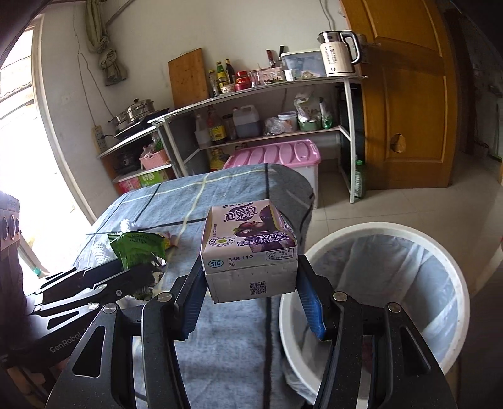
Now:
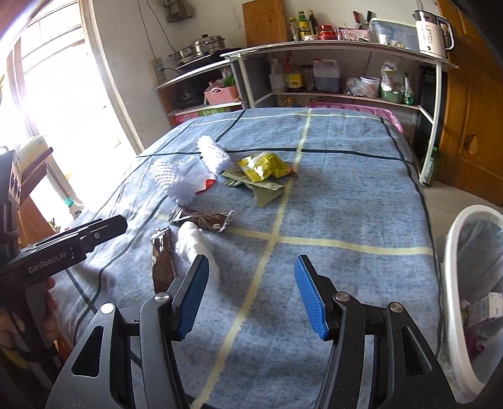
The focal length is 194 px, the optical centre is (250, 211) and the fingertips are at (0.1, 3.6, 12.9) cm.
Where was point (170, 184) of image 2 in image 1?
[102, 263]
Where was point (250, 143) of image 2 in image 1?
[156, 220]
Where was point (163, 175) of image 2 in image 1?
[99, 255]
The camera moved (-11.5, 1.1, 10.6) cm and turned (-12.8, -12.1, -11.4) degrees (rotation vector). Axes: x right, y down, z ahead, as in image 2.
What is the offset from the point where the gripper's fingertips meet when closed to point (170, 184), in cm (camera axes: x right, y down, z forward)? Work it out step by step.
Same point in image 1: (102, 263)
Lens distortion: too large to triangulate
Depth by eye ≈ 21.4 cm
Right of the camera ≈ -9.4 cm
Down from the camera ≈ -3.2 cm
Offset = (right, down, depth) - fingertips = (-9.4, -3.2, 21.4) - (0.1, 3.6, 12.9) = (-9.5, -6.8, 8.5) cm
Would the fingertips close on that exact spot? no
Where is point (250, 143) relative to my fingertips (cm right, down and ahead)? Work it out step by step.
Same point in image 1: (156, 220)
Lens distortion: too large to triangulate
Depth by eye ≈ 32.0 cm
Right of the camera ≈ 0.0 cm
Down from the camera ≈ -11.7 cm
Offset = (right, down, depth) - fingertips = (0.0, -11.7, 32.0) - (0.1, 3.6, 12.9) = (-0.1, -15.3, 19.1) cm
Would the fingertips close on that exact spot? no
